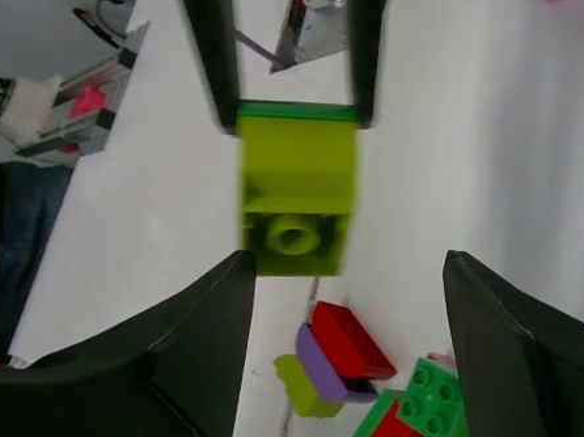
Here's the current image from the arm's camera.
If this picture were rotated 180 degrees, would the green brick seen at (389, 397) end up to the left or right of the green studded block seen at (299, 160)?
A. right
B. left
B. left
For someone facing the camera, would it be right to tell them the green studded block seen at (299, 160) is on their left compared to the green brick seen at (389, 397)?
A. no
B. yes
A. no
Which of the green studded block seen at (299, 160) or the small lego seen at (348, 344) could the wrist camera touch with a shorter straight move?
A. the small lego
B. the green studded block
B. the green studded block
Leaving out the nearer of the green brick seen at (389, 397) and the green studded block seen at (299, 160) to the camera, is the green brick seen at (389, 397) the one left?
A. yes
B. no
A. yes
